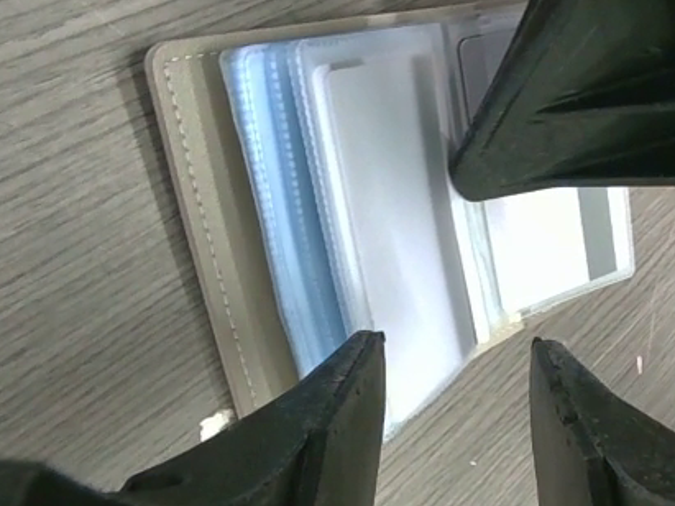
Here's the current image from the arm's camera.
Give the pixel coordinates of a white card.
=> (378, 194)
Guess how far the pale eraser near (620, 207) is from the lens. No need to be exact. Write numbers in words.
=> can't see any pale eraser
